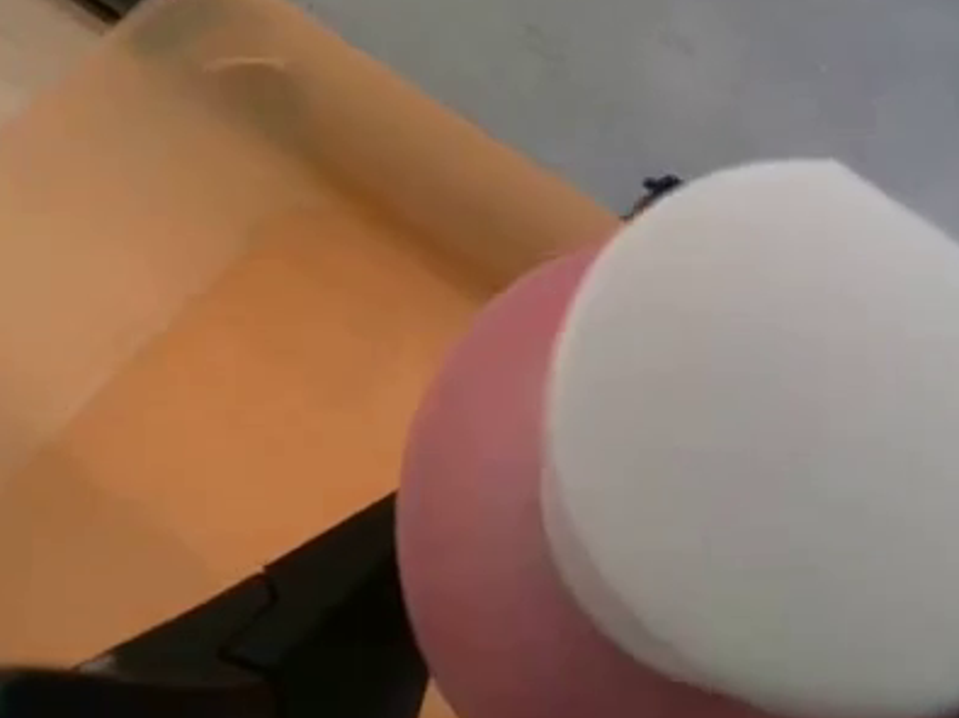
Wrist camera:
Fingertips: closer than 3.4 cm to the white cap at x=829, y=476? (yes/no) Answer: No
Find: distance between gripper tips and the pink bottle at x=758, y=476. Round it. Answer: 6 cm
